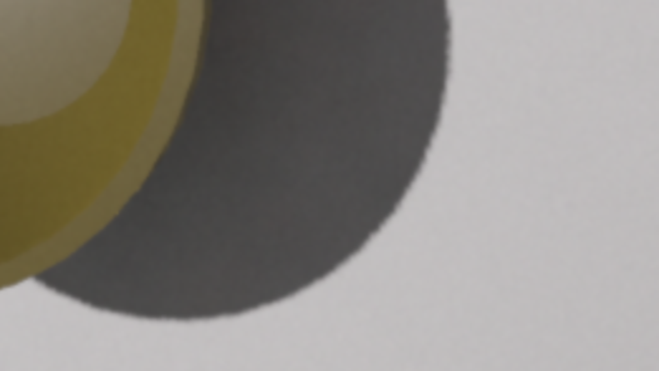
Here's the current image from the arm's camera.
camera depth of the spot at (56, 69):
18 cm
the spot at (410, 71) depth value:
17 cm
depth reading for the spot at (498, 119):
17 cm
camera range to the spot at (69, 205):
17 cm
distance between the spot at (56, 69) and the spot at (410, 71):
5 cm
